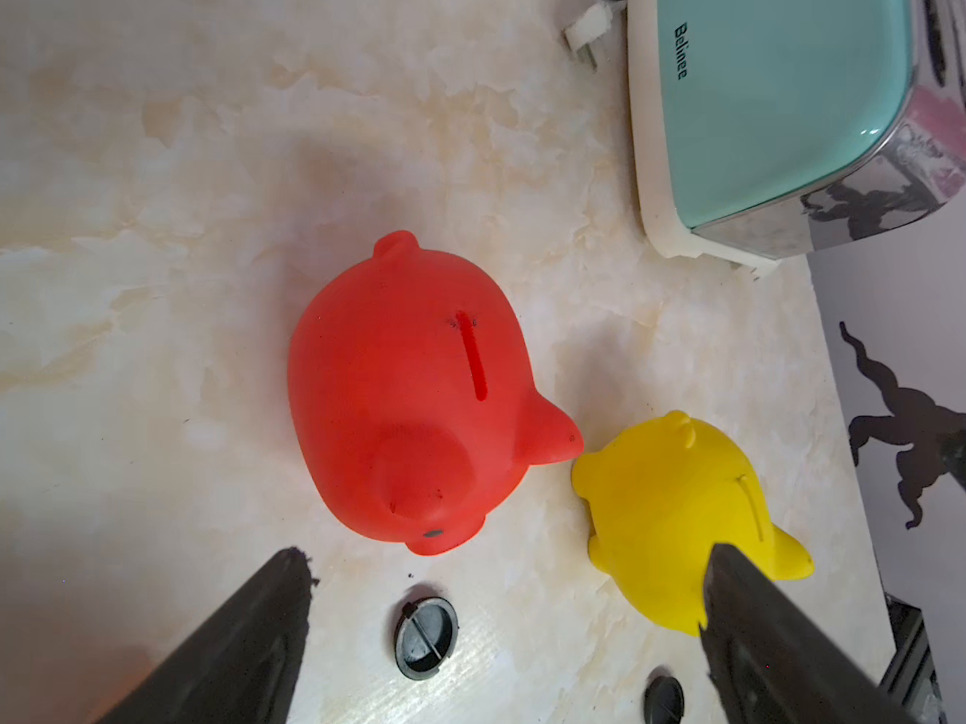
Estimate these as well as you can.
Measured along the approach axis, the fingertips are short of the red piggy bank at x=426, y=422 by 7 centimeters.
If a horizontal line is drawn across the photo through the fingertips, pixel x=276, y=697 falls below it.
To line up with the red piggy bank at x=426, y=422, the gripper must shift left.
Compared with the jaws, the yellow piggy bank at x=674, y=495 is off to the right.
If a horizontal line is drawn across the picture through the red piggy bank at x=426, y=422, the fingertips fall below it.
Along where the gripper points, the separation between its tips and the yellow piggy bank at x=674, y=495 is 13 centimeters.
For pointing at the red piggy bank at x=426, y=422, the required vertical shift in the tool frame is down.
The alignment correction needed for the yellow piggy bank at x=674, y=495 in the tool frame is 9 centimeters to the right and 12 centimeters down.
